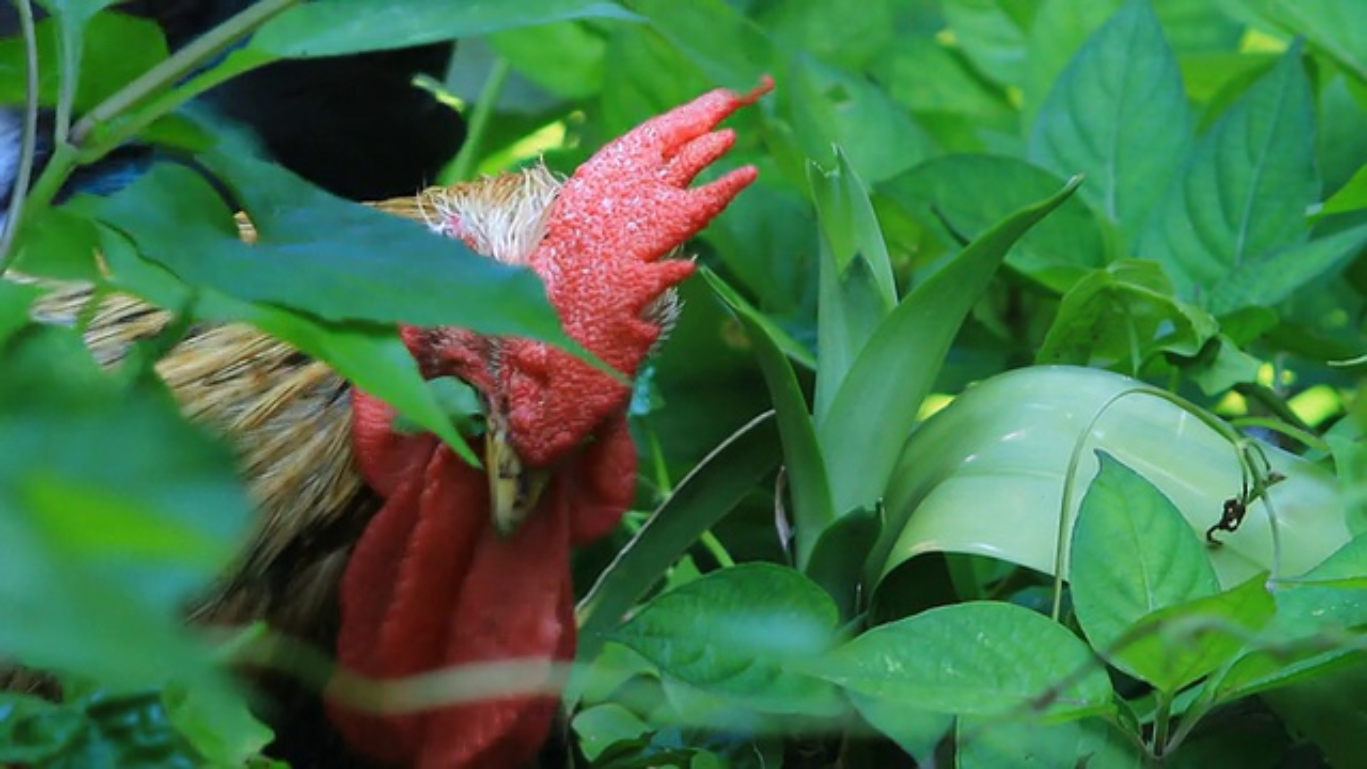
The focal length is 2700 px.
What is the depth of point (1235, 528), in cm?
55.9
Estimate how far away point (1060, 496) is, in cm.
56.1
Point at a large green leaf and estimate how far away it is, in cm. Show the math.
Pixel: (1032, 451)
Opposite edges: (900, 460), (1344, 503)
Size in pixels = √((1344 − 900)² + (503 − 460)²) = 446 px
True size ≈ 9.5 cm
Distance = focal length × true size ÷ size in pixels = 2700 × 9.5 ÷ 446 = 57.5 cm
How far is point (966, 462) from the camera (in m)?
0.58
